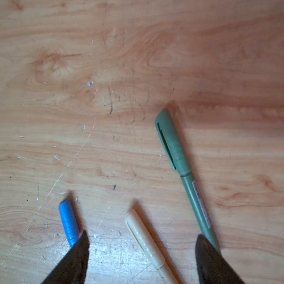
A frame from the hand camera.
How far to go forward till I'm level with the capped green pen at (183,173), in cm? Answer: 6.8 centimetres
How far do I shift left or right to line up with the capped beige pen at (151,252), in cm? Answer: 1.1 centimetres to the right
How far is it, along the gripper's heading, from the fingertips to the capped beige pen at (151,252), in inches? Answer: 1.7 inches
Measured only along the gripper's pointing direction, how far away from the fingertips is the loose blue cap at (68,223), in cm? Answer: 6.8 centimetres
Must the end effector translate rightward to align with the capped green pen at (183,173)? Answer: yes
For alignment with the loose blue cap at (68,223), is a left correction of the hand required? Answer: yes
